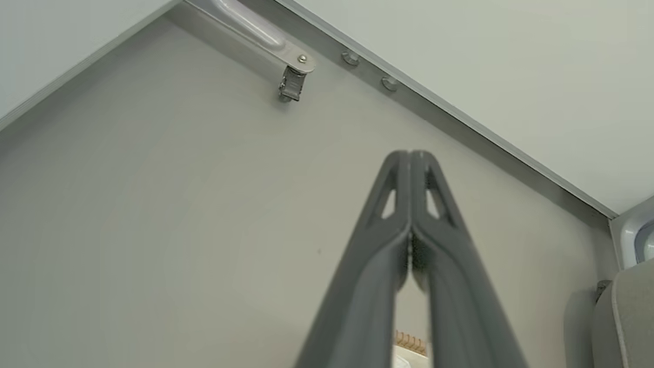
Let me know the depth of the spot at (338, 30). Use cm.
Roughly 73.8 centimeters.
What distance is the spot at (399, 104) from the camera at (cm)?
Roughly 83.6 centimeters.
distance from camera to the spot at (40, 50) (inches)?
Roughly 16.5 inches.
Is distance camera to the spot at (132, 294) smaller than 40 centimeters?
No.
